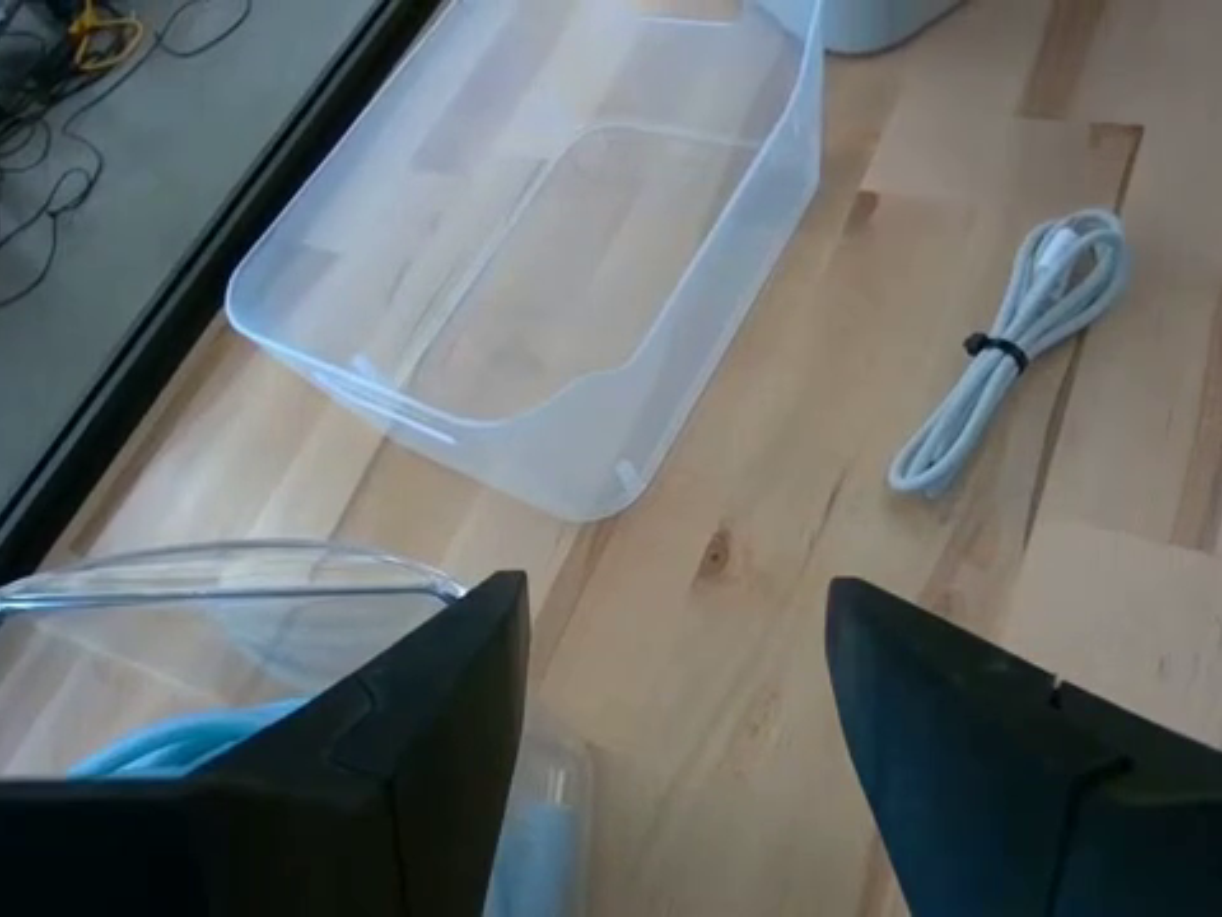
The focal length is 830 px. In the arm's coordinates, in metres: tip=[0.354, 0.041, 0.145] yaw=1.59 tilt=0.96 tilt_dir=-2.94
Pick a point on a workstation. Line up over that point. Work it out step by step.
Workstation: at (1151, 538)
Where the gripper would land: (772, 815)
Error right in the image ≈ 0.111 m
Error up in the image ≈ 0.064 m
Image right, in the arm's axes = (cos(yaw), sin(yaw)) = (cos(1.59), sin(1.59)) = (-0.019, 1.000)
Image up, in the arm's axes = (-sin(yaw), cos(yaw)) = (-1.000, -0.019)
Move = error right × image right + error up × image up = 0.111 × (-0.019, 1.000) + 0.064 × (-1.000, -0.019) = (-0.066, 0.110) m
New position = tip + move = (0.354, 0.041) + (-0.066, 0.110) = (0.288, 0.151) m
Distance to move = √((-0.066)² + 0.110²) = 0.128 m
Lined up before the move (within 0.02 m)? 0.128 ≥ 0.02, so no
